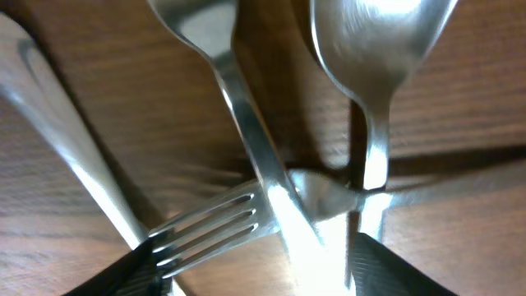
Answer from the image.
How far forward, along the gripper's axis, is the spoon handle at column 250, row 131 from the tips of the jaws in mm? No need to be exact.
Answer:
about 9 mm
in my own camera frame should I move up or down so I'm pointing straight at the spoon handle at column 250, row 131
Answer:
up
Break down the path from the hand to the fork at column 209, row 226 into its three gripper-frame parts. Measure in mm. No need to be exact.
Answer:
left by 18 mm, then up by 5 mm, then forward by 4 mm
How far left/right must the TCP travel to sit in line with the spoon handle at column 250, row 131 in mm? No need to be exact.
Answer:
left by 3 mm
